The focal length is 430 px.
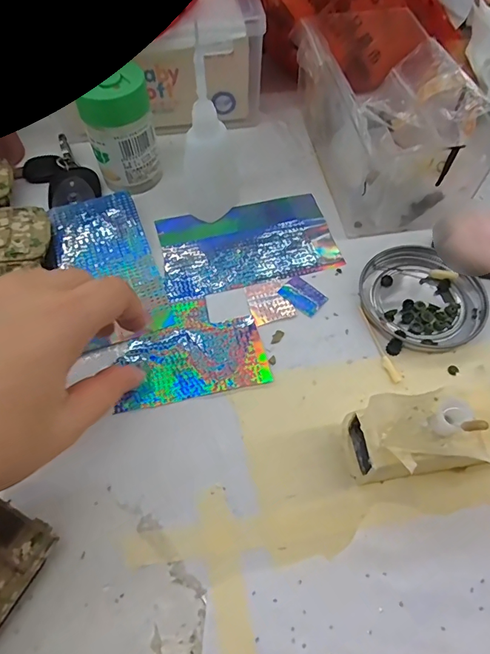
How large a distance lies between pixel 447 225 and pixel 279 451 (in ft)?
0.640

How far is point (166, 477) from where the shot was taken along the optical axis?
0.233 metres

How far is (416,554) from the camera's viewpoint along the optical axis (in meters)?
0.211

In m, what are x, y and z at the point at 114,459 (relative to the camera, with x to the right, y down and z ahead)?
(-0.071, 0.072, 0.237)

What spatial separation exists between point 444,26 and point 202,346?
354 millimetres

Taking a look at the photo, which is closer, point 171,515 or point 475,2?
point 171,515

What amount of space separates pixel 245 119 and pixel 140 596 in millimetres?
363

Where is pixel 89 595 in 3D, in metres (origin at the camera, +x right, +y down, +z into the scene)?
(-0.074, 0.127, 0.205)

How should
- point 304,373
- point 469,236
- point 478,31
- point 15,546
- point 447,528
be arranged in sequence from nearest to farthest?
point 15,546 → point 447,528 → point 304,373 → point 469,236 → point 478,31

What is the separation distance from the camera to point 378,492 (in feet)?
0.741

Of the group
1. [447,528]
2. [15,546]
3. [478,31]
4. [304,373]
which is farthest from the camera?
[478,31]

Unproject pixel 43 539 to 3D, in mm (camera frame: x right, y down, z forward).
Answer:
(-91, 96, 196)

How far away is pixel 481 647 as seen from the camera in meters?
0.192

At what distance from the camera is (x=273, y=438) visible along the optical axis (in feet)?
0.788

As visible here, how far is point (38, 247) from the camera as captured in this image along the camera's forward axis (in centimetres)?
29.0

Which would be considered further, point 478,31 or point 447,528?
point 478,31

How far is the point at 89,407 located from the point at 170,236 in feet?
0.542

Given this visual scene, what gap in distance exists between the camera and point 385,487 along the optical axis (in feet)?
0.745

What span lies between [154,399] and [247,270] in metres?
0.110

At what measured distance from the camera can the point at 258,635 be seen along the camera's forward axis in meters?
0.195

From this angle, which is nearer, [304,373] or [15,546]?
[15,546]

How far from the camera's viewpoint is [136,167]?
324 millimetres

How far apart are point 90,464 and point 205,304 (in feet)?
0.391
